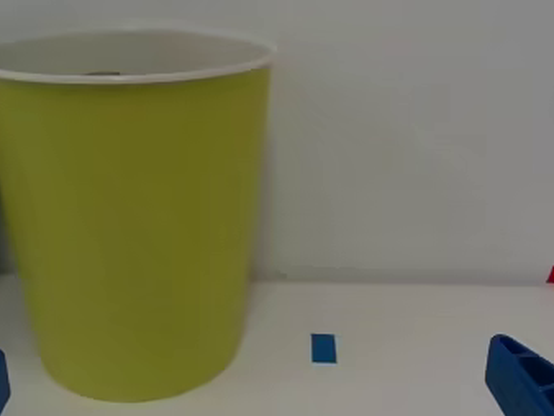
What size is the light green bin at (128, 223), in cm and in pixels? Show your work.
Actual size ~ 27.5 cm
Edge pixels: (114, 29), (155, 401)
Size in the image = sqrt((155 - 114)**2 + (401 - 29)**2) = 374 px
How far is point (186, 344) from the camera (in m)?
0.43
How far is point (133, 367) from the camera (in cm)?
42.8
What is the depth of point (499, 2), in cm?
49.3
